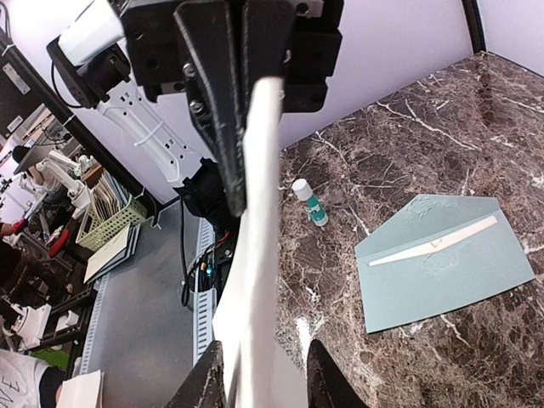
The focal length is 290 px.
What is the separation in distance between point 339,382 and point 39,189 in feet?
11.735

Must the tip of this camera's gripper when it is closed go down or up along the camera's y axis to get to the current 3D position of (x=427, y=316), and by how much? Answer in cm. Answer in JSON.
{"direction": "down", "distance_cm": 7.6}

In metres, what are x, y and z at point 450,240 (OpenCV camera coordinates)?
(0.239, 0.047, 0.321)

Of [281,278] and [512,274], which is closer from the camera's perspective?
[512,274]

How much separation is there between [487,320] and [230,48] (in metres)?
0.346

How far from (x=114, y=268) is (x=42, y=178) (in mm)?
2731

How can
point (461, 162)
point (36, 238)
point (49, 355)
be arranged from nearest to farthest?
point (461, 162) → point (49, 355) → point (36, 238)

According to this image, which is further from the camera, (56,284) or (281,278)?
(56,284)

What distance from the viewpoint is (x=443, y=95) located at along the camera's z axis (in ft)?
1.652

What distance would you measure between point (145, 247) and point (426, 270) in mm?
635

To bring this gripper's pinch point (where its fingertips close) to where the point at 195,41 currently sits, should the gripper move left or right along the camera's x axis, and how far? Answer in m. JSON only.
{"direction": "left", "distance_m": 0.024}

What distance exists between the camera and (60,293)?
234.9cm

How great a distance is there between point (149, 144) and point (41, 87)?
0.409 meters

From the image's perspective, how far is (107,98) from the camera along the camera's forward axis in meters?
0.367

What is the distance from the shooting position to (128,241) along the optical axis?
731 mm

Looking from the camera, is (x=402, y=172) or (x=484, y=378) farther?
(x=402, y=172)

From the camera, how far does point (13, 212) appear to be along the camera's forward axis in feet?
8.919

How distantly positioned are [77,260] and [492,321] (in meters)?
3.270

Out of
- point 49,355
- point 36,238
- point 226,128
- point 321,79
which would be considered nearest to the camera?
point 226,128

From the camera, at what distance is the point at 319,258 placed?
1.385ft

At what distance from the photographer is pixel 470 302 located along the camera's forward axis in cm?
26.0

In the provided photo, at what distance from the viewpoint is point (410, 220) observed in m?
0.353

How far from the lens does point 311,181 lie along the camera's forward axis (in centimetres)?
54.6

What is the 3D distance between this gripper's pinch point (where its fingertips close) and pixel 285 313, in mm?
314

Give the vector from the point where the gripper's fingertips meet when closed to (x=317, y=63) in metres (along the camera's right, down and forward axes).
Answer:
(0.027, -0.125, 0.043)

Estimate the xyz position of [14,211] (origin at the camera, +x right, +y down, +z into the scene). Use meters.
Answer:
(-3.153, 0.083, 2.740)

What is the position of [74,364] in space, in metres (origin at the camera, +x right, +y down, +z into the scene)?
(-0.468, 0.394, 0.540)
